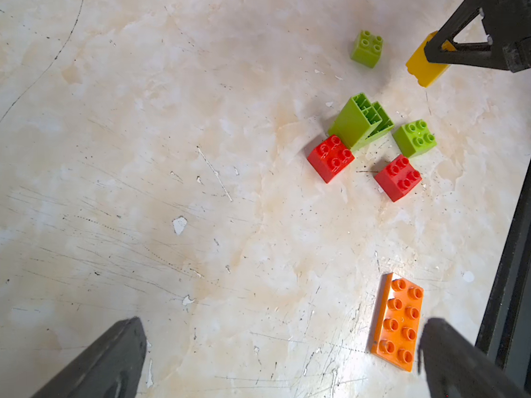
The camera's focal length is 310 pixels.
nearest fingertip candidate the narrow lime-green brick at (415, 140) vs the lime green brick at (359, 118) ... lime green brick
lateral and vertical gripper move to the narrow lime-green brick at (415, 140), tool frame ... 5.8 inches right, 1.7 inches down
